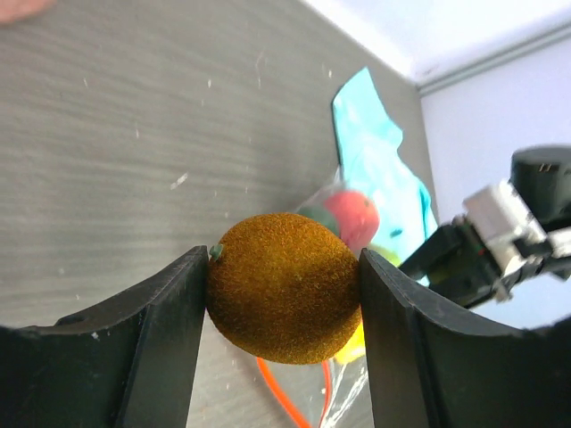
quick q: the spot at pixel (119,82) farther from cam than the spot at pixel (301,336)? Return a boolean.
True
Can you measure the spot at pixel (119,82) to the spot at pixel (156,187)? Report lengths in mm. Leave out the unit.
99
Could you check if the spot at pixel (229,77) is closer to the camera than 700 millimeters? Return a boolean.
True
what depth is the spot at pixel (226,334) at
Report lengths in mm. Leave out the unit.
129
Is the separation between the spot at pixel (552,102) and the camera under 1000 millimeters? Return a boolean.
True
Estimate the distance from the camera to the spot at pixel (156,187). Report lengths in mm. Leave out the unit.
318
